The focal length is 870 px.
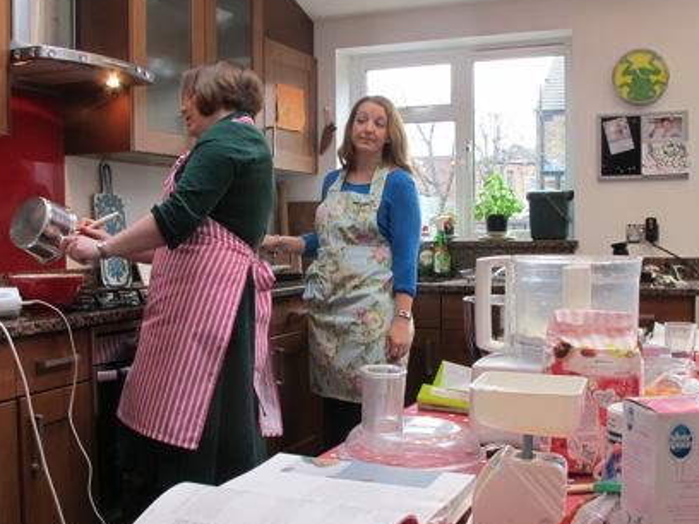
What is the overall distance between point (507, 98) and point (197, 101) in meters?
2.28

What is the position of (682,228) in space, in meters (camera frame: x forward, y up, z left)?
(3.61, 0.14, -1.38)

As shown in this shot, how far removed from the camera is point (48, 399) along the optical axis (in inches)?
83.4

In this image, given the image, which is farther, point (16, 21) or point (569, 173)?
point (569, 173)

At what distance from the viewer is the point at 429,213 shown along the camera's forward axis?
418 centimetres

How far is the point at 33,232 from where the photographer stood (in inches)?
87.0

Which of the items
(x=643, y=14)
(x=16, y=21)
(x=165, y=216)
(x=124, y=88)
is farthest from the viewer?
(x=643, y=14)

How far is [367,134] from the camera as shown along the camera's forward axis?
2434mm

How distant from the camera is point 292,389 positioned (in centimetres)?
326

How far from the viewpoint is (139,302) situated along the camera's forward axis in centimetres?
252

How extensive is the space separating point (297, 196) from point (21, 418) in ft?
7.62

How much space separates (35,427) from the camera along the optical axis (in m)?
2.06

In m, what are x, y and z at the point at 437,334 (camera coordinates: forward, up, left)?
(3.55, -0.30, -0.36)

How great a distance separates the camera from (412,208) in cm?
242

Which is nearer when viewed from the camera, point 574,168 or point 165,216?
point 165,216

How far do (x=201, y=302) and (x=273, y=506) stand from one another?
4.06 feet

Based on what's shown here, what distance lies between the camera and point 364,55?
4252 mm

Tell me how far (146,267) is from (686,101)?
2281mm

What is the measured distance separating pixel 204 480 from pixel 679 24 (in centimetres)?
276

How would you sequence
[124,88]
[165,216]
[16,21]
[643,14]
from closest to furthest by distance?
[165,216] < [16,21] < [124,88] < [643,14]

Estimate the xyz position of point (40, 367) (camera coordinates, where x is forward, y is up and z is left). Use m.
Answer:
(2.09, -0.26, 0.75)

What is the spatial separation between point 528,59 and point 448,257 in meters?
0.99
